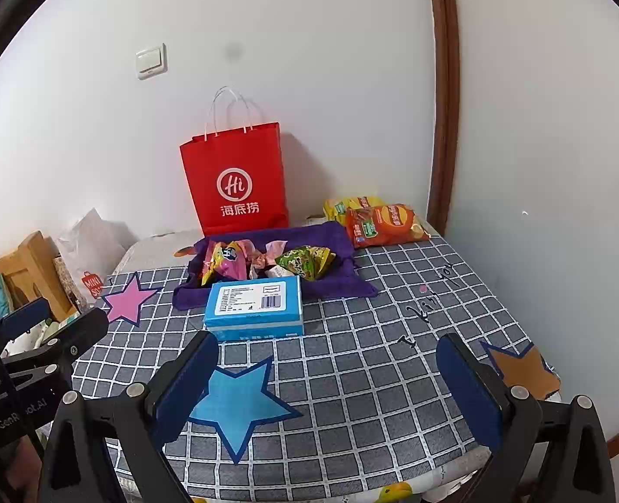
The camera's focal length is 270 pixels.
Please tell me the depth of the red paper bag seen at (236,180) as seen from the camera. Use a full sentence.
The distance from the camera to the red paper bag seen at (236,180) is 0.580 meters.
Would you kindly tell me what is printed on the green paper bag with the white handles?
The bag is red, not green; it has a white "Hi" logo and Chinese characters.
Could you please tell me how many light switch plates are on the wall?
Just one
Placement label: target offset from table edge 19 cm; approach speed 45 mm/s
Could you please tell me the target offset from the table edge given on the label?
19 cm
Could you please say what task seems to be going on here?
The gripper seems to be getting ready to pick up or sort packaged items on a table.
